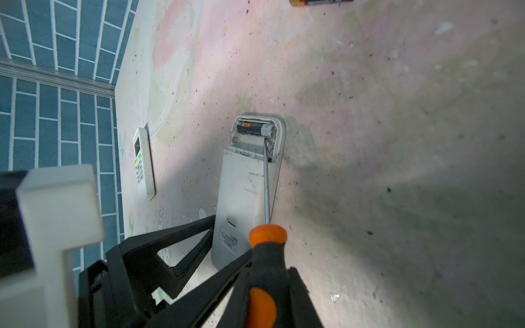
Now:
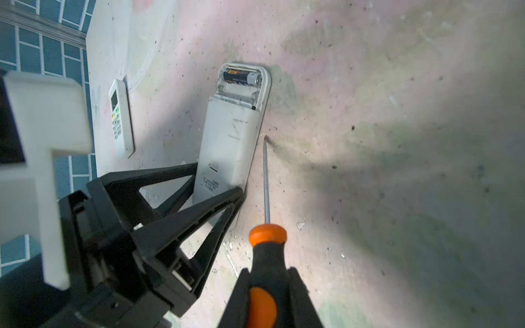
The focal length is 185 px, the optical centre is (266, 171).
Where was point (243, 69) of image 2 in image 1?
[256, 121]
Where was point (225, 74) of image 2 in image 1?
[238, 127]
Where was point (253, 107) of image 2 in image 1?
[270, 159]
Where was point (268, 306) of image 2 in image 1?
on the gripper
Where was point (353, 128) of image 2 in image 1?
[389, 190]
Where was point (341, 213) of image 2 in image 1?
[386, 290]
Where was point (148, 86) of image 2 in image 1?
[167, 133]
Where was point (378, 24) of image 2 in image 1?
[406, 75]
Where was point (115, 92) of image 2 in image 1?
[138, 139]
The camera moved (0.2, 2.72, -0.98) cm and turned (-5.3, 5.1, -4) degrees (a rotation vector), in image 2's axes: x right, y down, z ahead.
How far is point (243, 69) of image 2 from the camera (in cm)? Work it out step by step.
In image 1: (256, 121)
Lens distortion: small, but non-square pixels can throw off triangulation
Depth by eye ≈ 15.1 cm
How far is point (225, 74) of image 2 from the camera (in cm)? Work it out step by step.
In image 1: (238, 127)
Lens distortion: small, but non-square pixels can throw off triangulation
Depth by eye ≈ 15.8 cm
